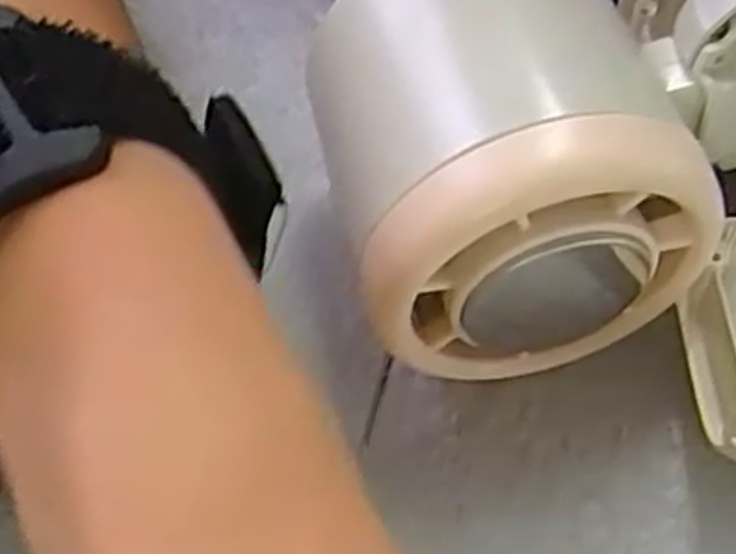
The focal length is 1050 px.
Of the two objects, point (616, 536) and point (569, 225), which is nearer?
point (569, 225)

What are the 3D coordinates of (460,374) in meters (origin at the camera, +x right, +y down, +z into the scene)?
(0.015, 0.016, 0.175)

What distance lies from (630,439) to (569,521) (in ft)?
0.059

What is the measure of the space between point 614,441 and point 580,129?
0.208ft

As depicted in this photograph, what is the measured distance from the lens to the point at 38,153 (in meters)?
0.129

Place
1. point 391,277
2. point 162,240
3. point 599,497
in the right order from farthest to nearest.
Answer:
point 599,497, point 391,277, point 162,240

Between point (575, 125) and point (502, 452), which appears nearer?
point (575, 125)

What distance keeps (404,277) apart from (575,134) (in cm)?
3.2

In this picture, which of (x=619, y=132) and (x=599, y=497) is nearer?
(x=619, y=132)

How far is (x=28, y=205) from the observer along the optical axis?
0.127 metres

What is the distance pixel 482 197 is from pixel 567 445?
58mm

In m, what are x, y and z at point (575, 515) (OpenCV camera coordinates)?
(0.034, 0.040, 0.174)

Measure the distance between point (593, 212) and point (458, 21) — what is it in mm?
51

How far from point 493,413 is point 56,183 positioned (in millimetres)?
87

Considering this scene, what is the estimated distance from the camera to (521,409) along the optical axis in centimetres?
18.2

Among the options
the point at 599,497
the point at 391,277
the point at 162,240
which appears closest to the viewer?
the point at 162,240

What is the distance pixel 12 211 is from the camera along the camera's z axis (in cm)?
12.8

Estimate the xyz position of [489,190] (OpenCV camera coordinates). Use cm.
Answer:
(1.7, -1.2, 14.3)

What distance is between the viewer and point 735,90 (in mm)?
165

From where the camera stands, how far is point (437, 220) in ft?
0.478

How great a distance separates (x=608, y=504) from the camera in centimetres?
17.4

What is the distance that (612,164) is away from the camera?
0.139m

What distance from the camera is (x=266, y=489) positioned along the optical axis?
0.104 m
